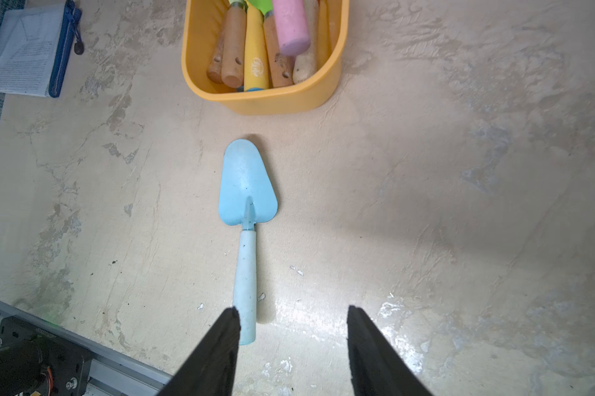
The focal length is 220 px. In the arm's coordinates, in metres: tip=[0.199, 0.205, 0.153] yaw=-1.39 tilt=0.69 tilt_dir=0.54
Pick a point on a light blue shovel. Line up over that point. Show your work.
Light blue shovel: pixel (247, 184)
Where the gripper would land: (331, 272)
Gap right in the picture ≈ -0.093 m
Gap up in the picture ≈ 0.090 m
Picture right, in the arm's axes = (cos(yaw), sin(yaw)) = (cos(-1.39), sin(-1.39)) = (0.180, -0.984)
Picture up, in the arm's axes = (-sin(yaw), cos(yaw)) = (0.984, 0.180)
Move = gap right × picture right + gap up × picture up = -0.093 × (0.180, -0.984) + 0.090 × (0.984, 0.180) = (0.072, 0.108) m
Goal = tip + move = (0.199, 0.205) + (0.072, 0.108) = (0.271, 0.313) m
Distance to move = √(0.072² + 0.108²) = 0.130 m
Lined up before moving (within 0.02 m)? 0.130 ≥ 0.02, so no
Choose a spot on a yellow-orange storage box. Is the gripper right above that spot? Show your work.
Yellow-orange storage box: pixel (270, 99)
Where the gripper would land: (331, 272)
Gap right in the picture ≈ -0.046 m
Gap up in the picture ≈ 0.155 m
Picture right, in the arm's axes = (cos(yaw), sin(yaw)) = (cos(-1.39), sin(-1.39)) = (0.180, -0.984)
Picture up, in the arm's axes = (-sin(yaw), cos(yaw)) = (0.984, 0.180)
Move = gap right × picture right + gap up × picture up = -0.046 × (0.180, -0.984) + 0.155 × (0.984, 0.180) = (0.144, 0.073) m
Goal = tip + move = (0.199, 0.205) + (0.144, 0.073) = (0.343, 0.278) m
Distance to move = √(0.144² + 0.073²) = 0.161 m
Lined up (within 0.02 m)? 0.161 ≥ 0.02, so no
